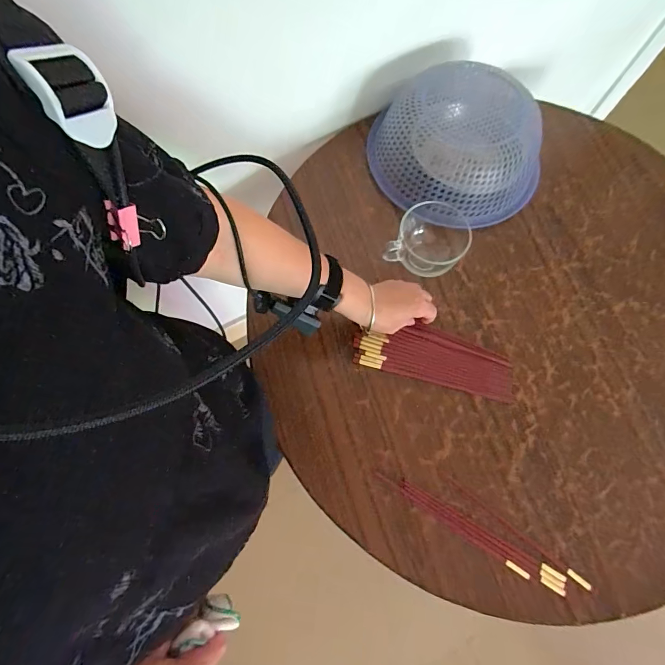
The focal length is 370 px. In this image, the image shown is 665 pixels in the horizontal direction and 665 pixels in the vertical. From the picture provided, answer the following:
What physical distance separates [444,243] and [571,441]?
352 mm

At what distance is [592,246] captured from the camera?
63.1 cm

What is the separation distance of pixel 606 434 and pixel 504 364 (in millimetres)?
174

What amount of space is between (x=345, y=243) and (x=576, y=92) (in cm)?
98.4

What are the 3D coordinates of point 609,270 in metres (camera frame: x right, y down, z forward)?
(0.467, -0.105, 0.619)

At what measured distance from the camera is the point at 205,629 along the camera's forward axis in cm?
38.0

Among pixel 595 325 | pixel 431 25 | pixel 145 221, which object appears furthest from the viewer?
pixel 431 25

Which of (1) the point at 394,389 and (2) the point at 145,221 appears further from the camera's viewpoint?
(1) the point at 394,389

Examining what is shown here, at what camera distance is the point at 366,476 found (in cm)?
51.9

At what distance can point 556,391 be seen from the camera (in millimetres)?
559

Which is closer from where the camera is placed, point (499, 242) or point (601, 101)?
point (499, 242)

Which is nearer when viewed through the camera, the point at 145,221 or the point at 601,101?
the point at 145,221

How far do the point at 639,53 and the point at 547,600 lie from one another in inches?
53.40

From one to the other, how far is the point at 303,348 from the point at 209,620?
33.1 centimetres

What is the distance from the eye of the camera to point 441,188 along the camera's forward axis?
23.26 inches

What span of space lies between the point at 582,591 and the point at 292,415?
0.438 m

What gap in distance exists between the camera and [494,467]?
52.8cm

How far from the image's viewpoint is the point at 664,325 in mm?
596

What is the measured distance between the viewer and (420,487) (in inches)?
20.42

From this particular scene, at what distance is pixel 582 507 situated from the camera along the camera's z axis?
519mm

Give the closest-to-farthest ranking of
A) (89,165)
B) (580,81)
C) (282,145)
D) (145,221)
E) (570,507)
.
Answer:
(89,165) → (145,221) → (570,507) → (282,145) → (580,81)

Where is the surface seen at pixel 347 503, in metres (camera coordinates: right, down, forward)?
(0.022, 0.231, 0.511)

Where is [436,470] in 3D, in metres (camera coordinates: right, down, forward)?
(0.146, 0.193, 0.526)
